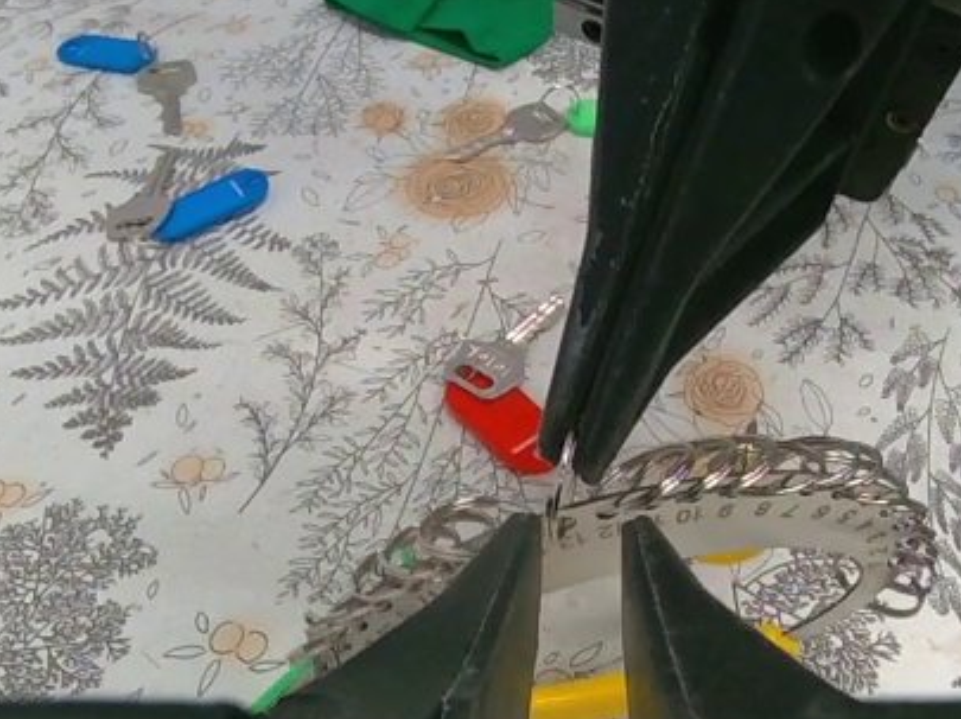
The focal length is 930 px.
The way the blue-tagged key at pixel (100, 53) must go, vertically in the frame, to land at the red-tagged key at pixel (506, 421) is down.
Compared with the red-tagged key at pixel (506, 421), the blue-tagged key at pixel (100, 53) sits to the left in the photo.
